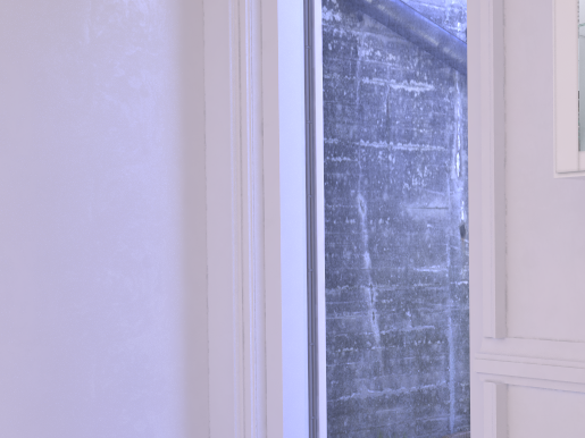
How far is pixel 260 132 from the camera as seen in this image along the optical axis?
12.3 feet

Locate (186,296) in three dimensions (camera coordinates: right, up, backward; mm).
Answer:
(-406, -300, -3856)

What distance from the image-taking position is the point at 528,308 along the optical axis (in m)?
2.87

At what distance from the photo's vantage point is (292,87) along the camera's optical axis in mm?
3752

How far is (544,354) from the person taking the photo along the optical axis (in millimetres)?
2817

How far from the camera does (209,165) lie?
392 centimetres

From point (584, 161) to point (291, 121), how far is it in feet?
5.23

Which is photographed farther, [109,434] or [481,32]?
[109,434]

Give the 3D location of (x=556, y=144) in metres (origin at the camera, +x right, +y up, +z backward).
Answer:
(0.59, 0.16, -2.36)

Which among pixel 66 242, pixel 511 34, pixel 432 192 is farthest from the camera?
pixel 432 192

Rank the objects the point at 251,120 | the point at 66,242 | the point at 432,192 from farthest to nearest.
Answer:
the point at 432,192, the point at 251,120, the point at 66,242

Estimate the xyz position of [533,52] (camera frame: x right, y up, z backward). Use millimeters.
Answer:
(652, 452, -2873)

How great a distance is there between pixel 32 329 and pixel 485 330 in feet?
4.97

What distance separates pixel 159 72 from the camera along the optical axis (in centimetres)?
381

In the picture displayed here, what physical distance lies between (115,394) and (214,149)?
3.33 feet

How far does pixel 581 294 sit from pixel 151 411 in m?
1.69

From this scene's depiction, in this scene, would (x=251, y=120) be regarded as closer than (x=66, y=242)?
No

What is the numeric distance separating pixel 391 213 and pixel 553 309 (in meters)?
1.19

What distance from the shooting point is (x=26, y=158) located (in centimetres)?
341

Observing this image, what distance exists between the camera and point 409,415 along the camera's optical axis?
3.92m

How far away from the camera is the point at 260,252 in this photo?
147 inches

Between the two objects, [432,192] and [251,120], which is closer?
[251,120]

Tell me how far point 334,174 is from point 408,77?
478 mm
